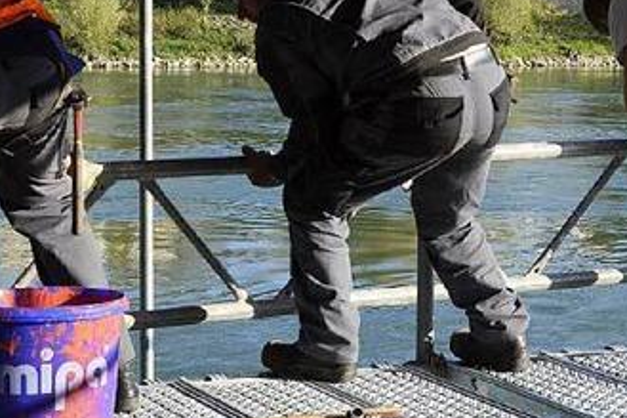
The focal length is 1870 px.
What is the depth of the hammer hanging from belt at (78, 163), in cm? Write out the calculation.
Opposite edges: (77, 97), (76, 233)
Actual size ≈ 36.0 cm
Size in the image = √((77 - 76)² + (233 - 97)²) = 136 px
Distance from the camera = focal length · actual size / size in the image = 1870 · 36.0 / 136 = 495.0 cm
